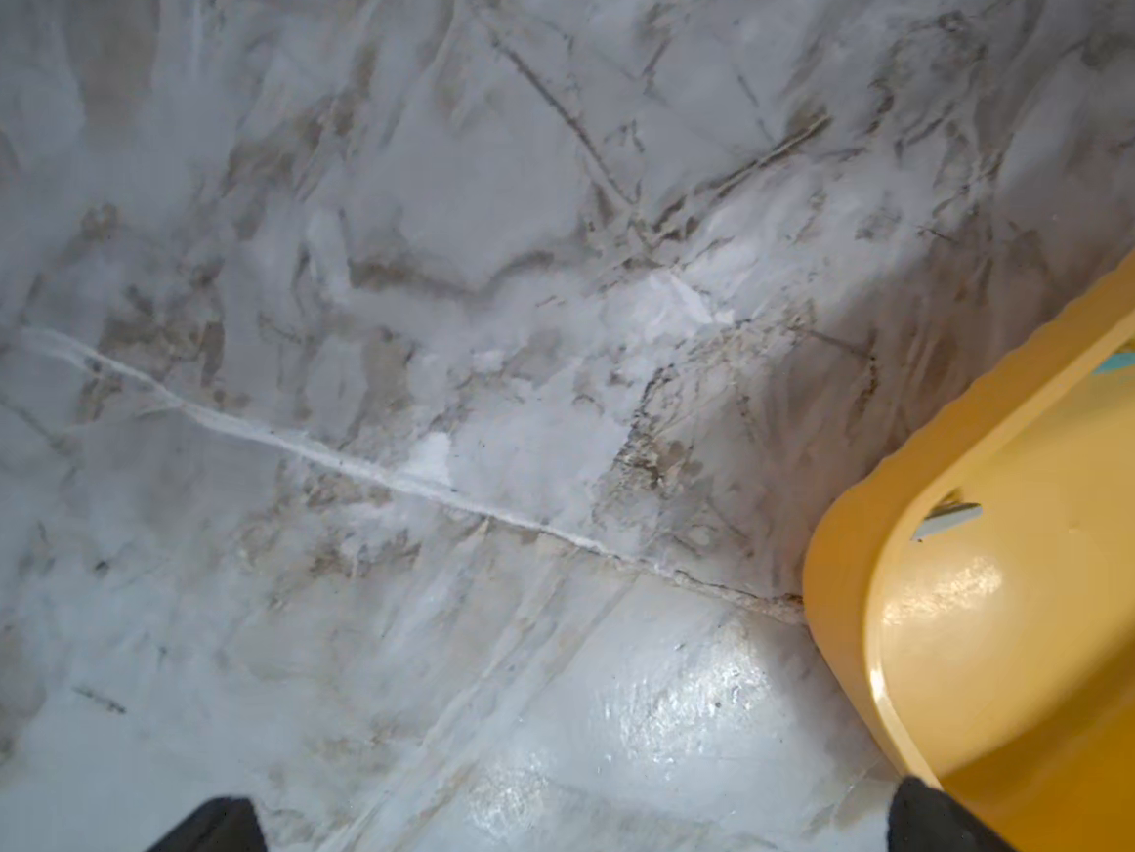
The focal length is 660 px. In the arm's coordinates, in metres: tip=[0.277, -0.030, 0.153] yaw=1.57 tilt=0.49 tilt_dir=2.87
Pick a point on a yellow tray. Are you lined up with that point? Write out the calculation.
Yellow tray: pixel (1131, 657)
Going straight down, the gripper lands at: (523, 604)
Offset right in the picture ≈ 0.246 m
Offset up in the picture ≈ -0.029 m
Picture right, in the arm's axes = (cos(yaw), sin(yaw)) = (cos(1.57), sin(1.57)) = (0.001, 1.000)
Picture up, in the arm's axes = (-sin(yaw), cos(yaw)) = (-1.000, 0.001)
Move = offset right × picture right + offset up × picture up = 0.246 × (0.001, 1.000) + (-0.029) × (-1.000, 0.001) = (0.029, 0.246) m
Goal = tip + move = (0.277, -0.030) + (0.029, 0.246) = (0.306, 0.216) m
Length of the move = √(0.029² + 0.246²) = 0.248 m
Lined up (within 0.02 m)? 0.248 ≥ 0.02, so no
